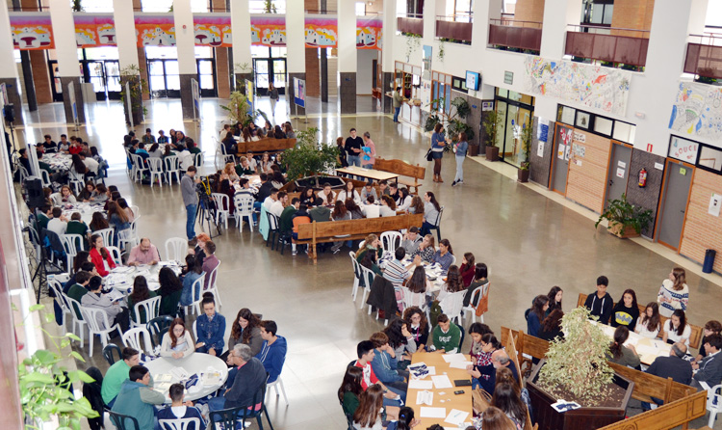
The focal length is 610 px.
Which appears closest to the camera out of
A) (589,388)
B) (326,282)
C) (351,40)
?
(589,388)

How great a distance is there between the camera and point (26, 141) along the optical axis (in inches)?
834

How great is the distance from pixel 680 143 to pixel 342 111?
58.7 feet

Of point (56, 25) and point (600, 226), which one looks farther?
point (56, 25)

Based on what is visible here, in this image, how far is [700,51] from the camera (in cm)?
1102

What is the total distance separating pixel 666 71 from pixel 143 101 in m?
25.4

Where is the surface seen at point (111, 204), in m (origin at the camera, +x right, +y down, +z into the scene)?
(-4.56, -0.18, 11.22)

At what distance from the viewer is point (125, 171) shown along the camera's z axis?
58.9ft

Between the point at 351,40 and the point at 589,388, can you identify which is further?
the point at 351,40

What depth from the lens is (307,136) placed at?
600 inches

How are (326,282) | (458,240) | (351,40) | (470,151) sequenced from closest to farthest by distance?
(326,282), (458,240), (470,151), (351,40)

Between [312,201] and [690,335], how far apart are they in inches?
289

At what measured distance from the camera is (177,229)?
13.2 metres

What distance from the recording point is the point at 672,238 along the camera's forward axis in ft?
41.0

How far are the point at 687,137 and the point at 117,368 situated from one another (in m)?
10.5

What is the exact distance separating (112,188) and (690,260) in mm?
11707

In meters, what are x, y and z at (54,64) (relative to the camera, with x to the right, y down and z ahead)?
(-15.08, -7.41, 30.22)

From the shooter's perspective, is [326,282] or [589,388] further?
[326,282]

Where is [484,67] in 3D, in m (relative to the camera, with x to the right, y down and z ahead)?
(3.88, -4.60, 19.27)

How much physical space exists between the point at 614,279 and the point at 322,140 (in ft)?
43.5

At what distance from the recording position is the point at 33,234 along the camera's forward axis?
36.7ft

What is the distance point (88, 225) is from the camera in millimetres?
11484

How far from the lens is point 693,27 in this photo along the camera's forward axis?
11375 millimetres
